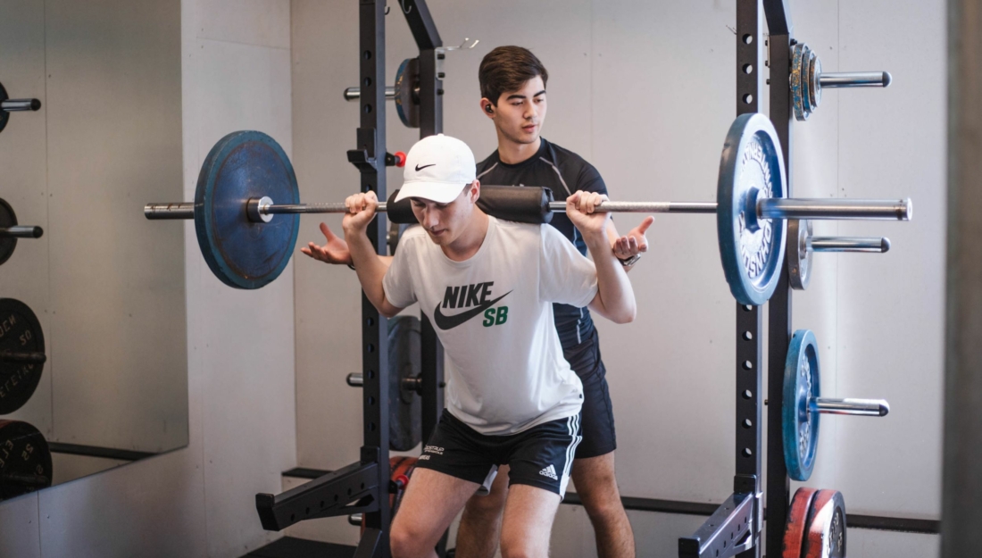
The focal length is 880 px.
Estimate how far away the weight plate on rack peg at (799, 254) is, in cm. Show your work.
Edges: (799, 219), (799, 290)
Physical span ≈ 22.9 cm
Apparent span = 290 − 219 = 71 px
Distance = focal length × physical span / apparent span = 880 × 22.9 / 71 = 283.8 cm
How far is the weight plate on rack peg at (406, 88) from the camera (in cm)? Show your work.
Edges: (407, 58), (408, 127)
Physical span ≈ 25.9 cm
Apparent span = √((408 − 407)² + (127 − 58)²) = 69 px
Distance = focal length × physical span / apparent span = 880 × 25.9 / 69 = 330.3 cm
